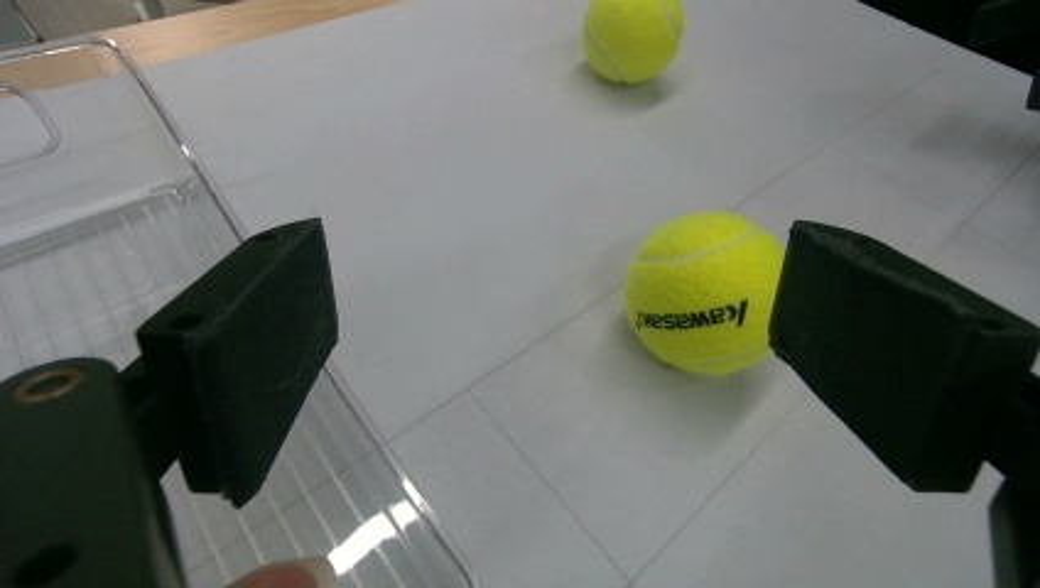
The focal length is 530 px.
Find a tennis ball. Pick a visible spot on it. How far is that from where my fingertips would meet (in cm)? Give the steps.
Where the fingertips would meet: pixel (542, 270), depth ≈ 10.8 cm
Tennis ball: pixel (702, 280), depth ≈ 19.3 cm
Ahead = object depth - fingertip depth = 19.3 - 10.8 = 8.5 cm
Right of the fingertips ≈ 6.2 cm
Down from the fingertips ≈ 0.0 cm
Straight-line distance = √(ahead² + right² + down²) = √(8.5² + 6.2² + 0.0²) = 10.5 cm
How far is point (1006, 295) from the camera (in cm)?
28.6
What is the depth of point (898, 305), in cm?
7.3
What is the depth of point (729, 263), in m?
0.192
